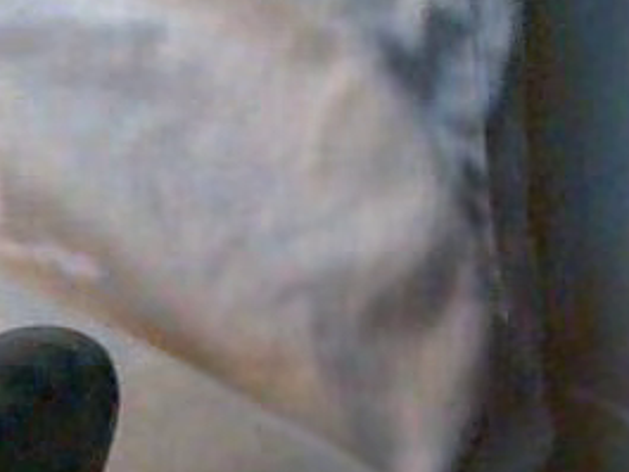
the surface at <115, 314> camera distance ... 16 cm.
the surface at <521, 39> camera distance ... 22 cm.
the surface at <388, 100> camera distance ... 18 cm.
the surface at <594, 373> camera distance ... 28 cm.
the surface at <191, 347> camera distance ... 15 cm.
the surface at <167, 366> camera distance ... 15 cm.
